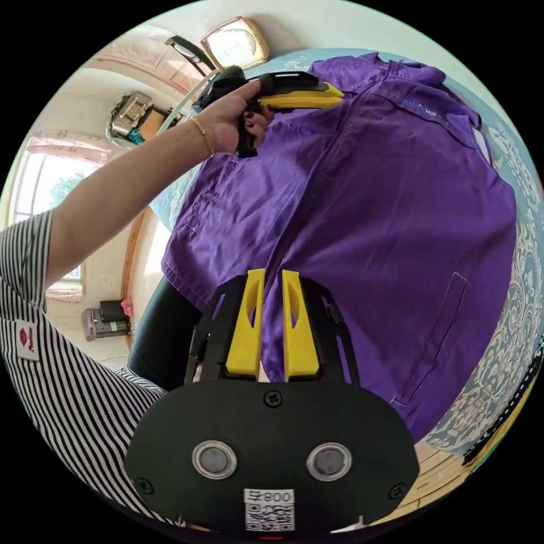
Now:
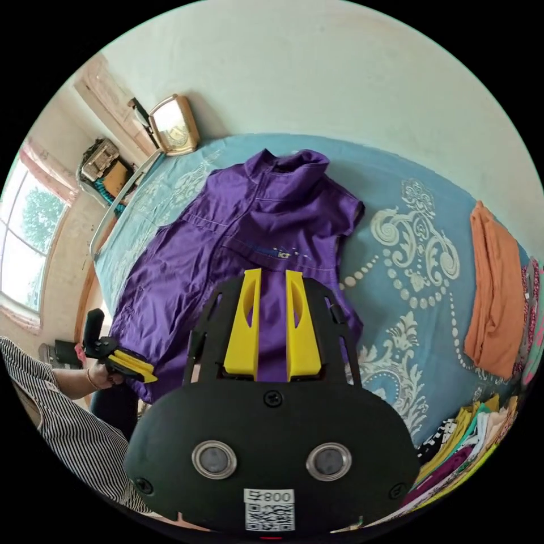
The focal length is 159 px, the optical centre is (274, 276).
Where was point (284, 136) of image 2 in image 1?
out of view
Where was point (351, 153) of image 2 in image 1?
out of view
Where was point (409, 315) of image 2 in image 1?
out of view
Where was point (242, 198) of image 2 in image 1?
[374, 74]
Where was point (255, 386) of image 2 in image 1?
on the gripper
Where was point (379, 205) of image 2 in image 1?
out of view
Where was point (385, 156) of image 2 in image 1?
out of view
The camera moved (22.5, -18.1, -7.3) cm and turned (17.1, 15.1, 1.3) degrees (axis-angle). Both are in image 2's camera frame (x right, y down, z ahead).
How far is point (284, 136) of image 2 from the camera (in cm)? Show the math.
Same point in image 1: out of view, so can't triangulate
Depth by eye ≈ 43.2 cm
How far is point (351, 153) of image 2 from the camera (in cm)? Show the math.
Same point in image 1: out of view, so can't triangulate
Depth by eye ≈ 33.9 cm
